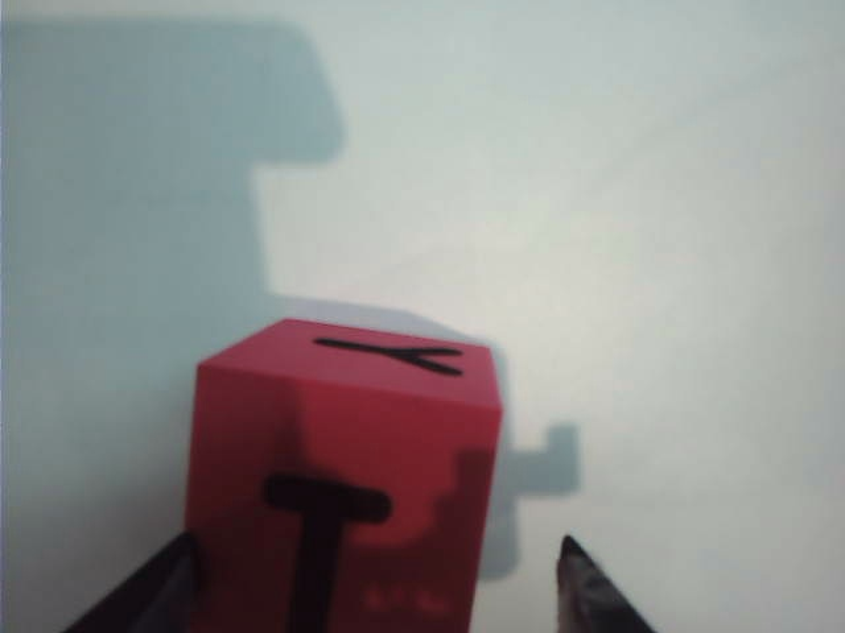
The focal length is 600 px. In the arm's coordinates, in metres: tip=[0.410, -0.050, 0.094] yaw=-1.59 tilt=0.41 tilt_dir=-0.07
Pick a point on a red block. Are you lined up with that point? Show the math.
Red block: at (347, 412)
Where the gripper would land: (375, 555)
Gap right in the picture ≈ -0.005 m
Gap up in the picture ≈ 0.023 m
Picture right, in the arm's axes = (cos(yaw), sin(yaw)) = (cos(-1.59), sin(-1.59)) = (-0.019, -1.000)
Picture up, in the arm's axes = (-sin(yaw), cos(yaw)) = (1.000, -0.019)
Move = gap right × picture right + gap up × picture up = -0.005 × (-0.019, -1.000) + 0.023 × (1.000, -0.019) = (0.023, 0.005) m
Goal = tip + move = (0.410, -0.050) + (0.023, 0.005) = (0.433, -0.045) m
Distance to move = √(0.023² + 0.005²) = 0.024 m
Lined up (within 0.02 m)? 0.024 ≥ 0.02, so no
